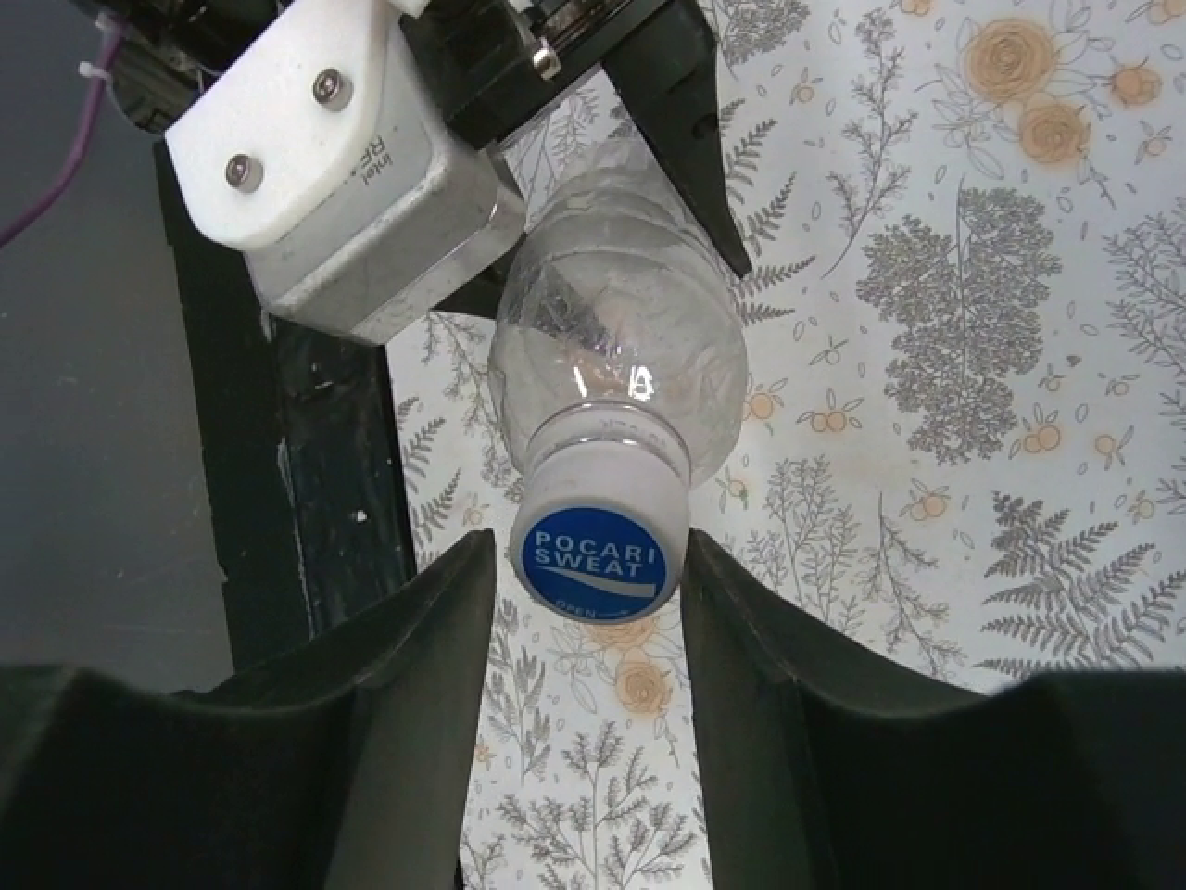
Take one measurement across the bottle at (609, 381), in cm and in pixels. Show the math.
Actual span ≈ 5.9 cm
Edge pixels: (490, 381), (745, 381)
Apparent span = 745 − 490 = 255 px
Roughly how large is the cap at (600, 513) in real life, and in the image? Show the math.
Actual span ≈ 3.1 cm
Edge pixels: (600, 440), (600, 622)
Apparent span = 622 − 440 = 182 px
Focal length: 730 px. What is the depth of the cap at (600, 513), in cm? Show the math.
Distance from the camera = focal length × actual span / apparent span = 730 × 3.1 / 182 = 12.4 cm
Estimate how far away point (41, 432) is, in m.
0.457
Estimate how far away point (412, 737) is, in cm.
8.4
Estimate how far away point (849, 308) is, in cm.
35.5
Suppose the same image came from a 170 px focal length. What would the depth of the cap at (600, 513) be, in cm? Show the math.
Distance from the camera = focal length × actual span / apparent span = 170 × 3.1 / 182 = 2.9 cm
